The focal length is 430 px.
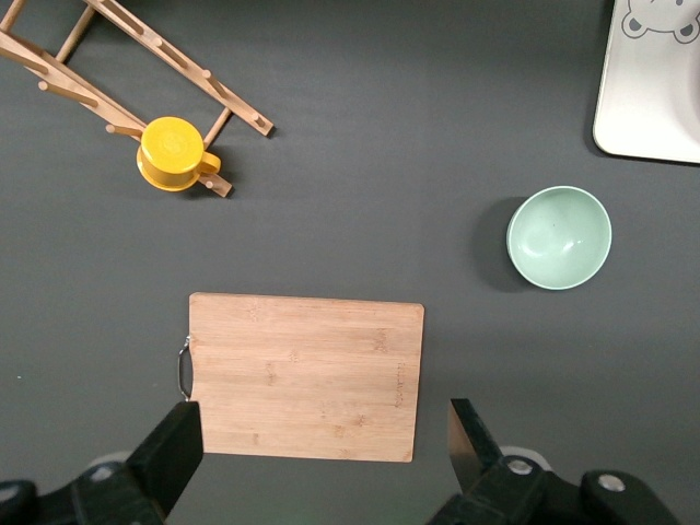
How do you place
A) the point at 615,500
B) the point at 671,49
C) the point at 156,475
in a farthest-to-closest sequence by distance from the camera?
1. the point at 671,49
2. the point at 156,475
3. the point at 615,500

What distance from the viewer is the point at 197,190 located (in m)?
0.594

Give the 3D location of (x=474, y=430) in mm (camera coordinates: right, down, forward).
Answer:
(36, 48, 125)

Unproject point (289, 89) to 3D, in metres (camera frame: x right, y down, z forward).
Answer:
(-0.088, -0.244, 0.578)

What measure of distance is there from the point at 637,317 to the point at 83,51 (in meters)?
0.866

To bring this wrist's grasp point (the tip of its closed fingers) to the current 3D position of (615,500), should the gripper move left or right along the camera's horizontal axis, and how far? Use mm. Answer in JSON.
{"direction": "right", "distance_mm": 67}

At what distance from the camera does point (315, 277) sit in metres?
0.609

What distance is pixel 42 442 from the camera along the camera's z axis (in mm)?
638

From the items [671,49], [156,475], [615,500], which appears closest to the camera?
[615,500]

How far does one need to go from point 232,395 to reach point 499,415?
0.398 metres

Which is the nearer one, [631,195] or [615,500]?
[615,500]

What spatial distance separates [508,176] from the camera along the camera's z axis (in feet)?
1.947

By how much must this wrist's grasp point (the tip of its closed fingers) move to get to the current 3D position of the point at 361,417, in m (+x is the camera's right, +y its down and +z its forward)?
(0.022, 0.157, 0.454)

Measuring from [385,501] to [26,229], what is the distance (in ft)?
2.179

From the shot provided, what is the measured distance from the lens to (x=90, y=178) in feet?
1.940

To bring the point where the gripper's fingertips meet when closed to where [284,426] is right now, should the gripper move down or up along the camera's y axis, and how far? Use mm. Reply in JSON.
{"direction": "down", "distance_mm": 172}

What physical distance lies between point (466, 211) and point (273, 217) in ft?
0.892

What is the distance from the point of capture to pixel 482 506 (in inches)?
3.30

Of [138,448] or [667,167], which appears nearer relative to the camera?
[138,448]

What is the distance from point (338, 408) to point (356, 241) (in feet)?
0.802

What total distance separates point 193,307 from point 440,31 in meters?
0.513

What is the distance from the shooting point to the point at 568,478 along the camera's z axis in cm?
64.5

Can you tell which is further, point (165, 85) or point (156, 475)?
point (165, 85)

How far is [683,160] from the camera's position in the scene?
585 millimetres

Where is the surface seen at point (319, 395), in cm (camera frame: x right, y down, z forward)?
(-4.9, 18.6, 61.5)

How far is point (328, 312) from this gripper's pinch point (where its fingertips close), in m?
0.436

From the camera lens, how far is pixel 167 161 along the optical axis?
19.09 inches
